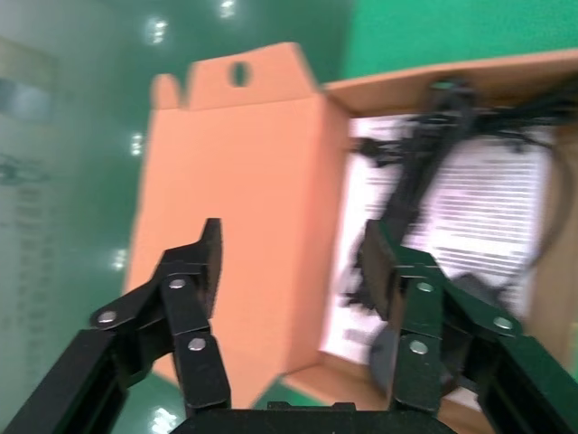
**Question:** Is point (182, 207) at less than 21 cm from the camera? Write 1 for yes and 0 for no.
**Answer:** 0

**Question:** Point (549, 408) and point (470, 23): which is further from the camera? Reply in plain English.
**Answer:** Point (470, 23) sits farther back.

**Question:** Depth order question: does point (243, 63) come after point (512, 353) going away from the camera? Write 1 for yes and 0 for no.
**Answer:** 1

